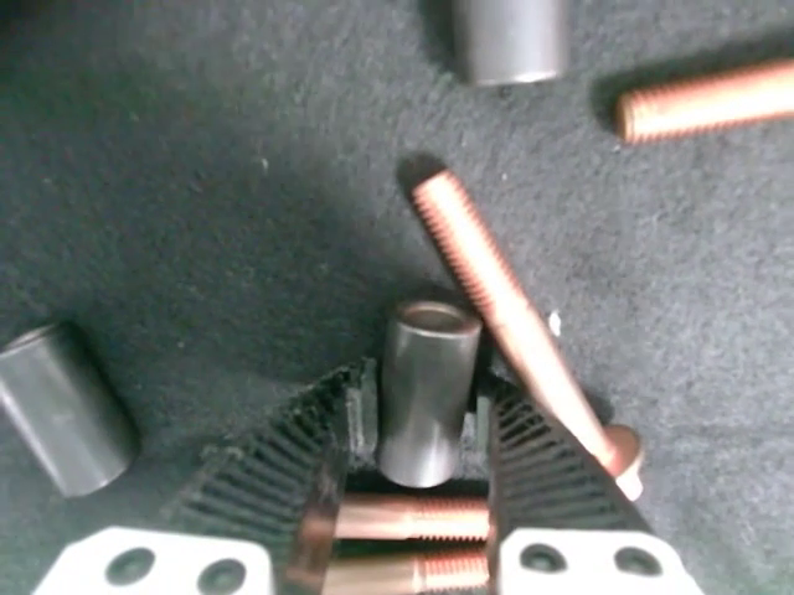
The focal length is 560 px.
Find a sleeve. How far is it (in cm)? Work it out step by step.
Position in the image: (428, 391)
Endpoints: (408, 484), (439, 301)
Span in pixels = √((439 − 408)² + (484 − 301)²) = 186 px
Actual span ≈ 4.3 cm
Distance = focal length × actual span / span in pixels = 560 × 4.3 / 186 = 12.9 cm
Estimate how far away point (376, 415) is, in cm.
12.7
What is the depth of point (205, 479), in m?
0.091
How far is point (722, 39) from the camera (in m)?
0.116
